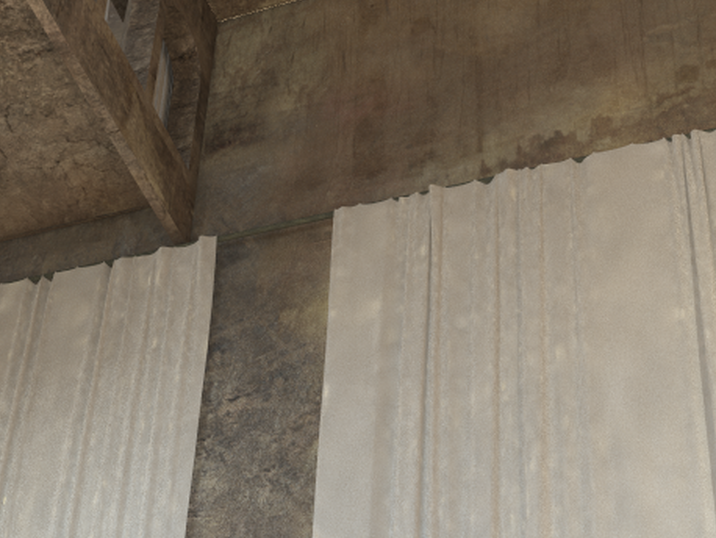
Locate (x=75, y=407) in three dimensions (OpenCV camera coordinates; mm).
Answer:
(-2156, 1035, 10409)

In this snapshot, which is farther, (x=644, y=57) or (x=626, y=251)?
(x=644, y=57)

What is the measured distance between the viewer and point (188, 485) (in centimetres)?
963

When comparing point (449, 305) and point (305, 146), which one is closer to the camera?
point (449, 305)

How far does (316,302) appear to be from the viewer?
34.8 ft

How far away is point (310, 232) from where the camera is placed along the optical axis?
36.5ft

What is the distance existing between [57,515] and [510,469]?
3.31 meters

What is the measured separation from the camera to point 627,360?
9.18 m

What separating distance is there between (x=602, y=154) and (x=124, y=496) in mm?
4231

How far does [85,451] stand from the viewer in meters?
10.1

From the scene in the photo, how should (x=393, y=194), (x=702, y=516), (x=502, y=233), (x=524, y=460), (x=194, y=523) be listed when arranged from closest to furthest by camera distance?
1. (x=702, y=516)
2. (x=524, y=460)
3. (x=194, y=523)
4. (x=502, y=233)
5. (x=393, y=194)

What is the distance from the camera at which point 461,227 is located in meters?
10.4

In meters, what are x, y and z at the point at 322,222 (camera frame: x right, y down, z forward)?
(-0.28, -0.35, 11.14)

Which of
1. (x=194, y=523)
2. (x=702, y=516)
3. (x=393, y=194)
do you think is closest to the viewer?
(x=702, y=516)

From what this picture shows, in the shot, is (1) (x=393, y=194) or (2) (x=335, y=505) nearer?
(2) (x=335, y=505)

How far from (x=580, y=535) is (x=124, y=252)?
4.95 meters

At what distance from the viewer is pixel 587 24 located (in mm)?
11640

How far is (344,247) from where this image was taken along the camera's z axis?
10.6m

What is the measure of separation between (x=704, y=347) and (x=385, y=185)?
3096 millimetres

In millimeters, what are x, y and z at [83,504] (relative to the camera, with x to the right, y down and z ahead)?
(-1995, 1690, 9814)

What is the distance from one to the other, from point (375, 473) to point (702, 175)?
3.04m

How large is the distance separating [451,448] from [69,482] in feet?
9.48

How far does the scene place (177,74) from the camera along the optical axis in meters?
12.6
